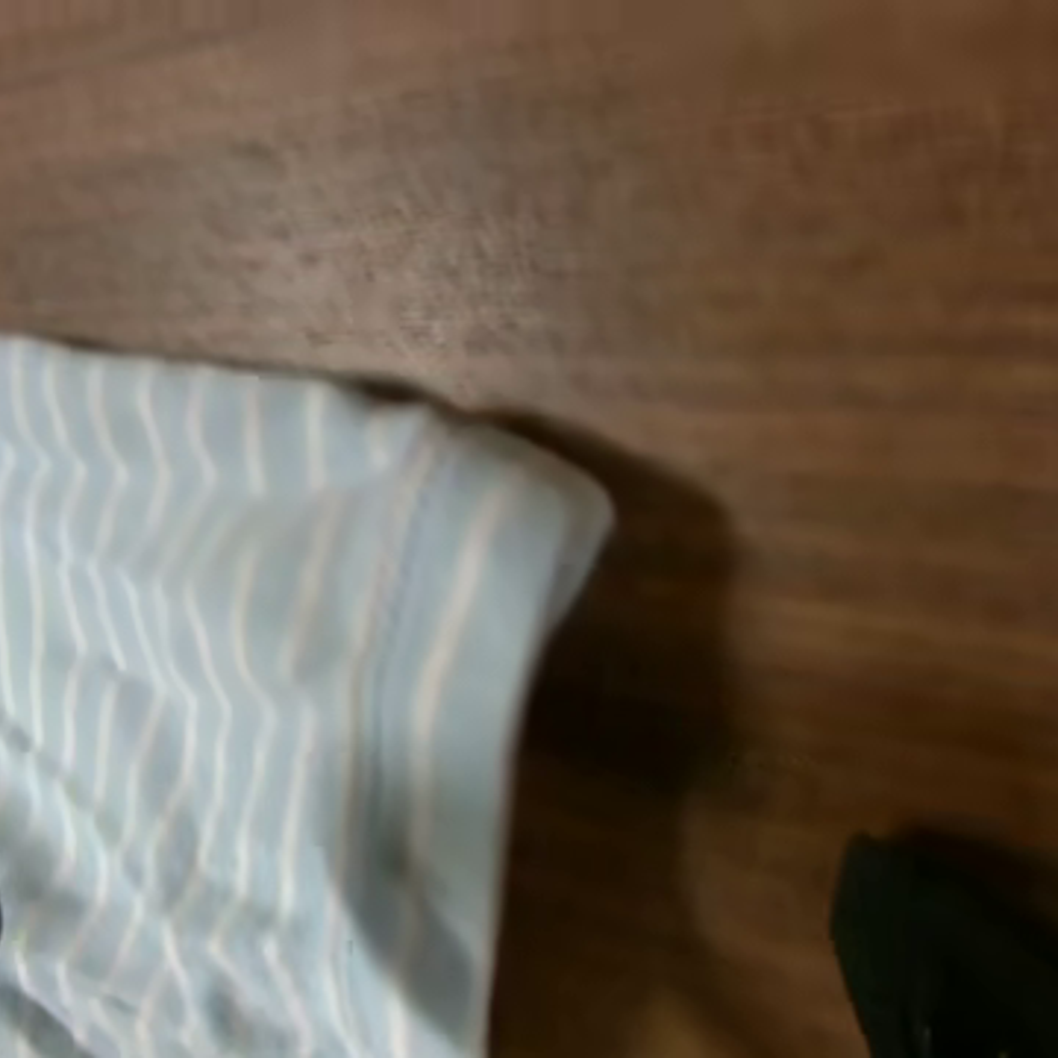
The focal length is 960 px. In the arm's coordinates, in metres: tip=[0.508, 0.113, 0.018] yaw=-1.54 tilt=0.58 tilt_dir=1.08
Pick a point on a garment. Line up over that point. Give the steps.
Garment: pixel (104, 603)
Going straight down, the gripper lands at: (543, 782)
Gap right in the image ≈ -0.079 m
Gap up in the image ≈ 0.012 m
Image right, in the arm's axes = (cos(yaw), sin(yaw)) = (cos(-1.54), sin(-1.54)) = (0.031, -1.000)
Image up, in the arm's axes = (-sin(yaw), cos(yaw)) = (1.000, 0.031)
Move = gap right × image right + gap up × image up = -0.079 × (0.031, -1.000) + 0.012 × (1.000, 0.031) = (0.010, 0.079) m
New position = tip + move = (0.508, 0.113) + (0.010, 0.079) = (0.518, 0.192) m
Length of the move = √(0.010² + 0.079²) = 0.080 m
Already lined up (within 0.02 m)? 0.080 ≥ 0.02, so no
